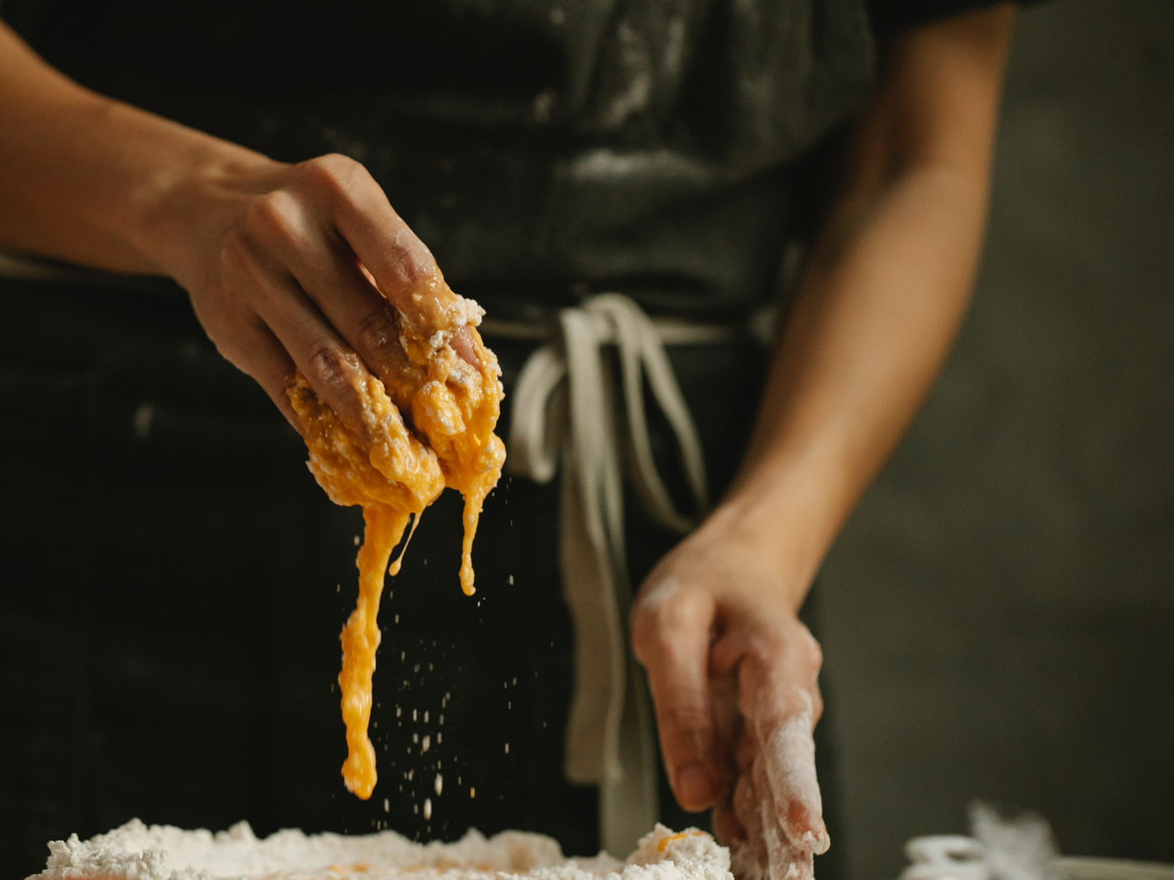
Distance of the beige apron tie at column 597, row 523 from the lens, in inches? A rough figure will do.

38

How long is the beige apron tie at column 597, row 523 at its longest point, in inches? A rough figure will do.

11

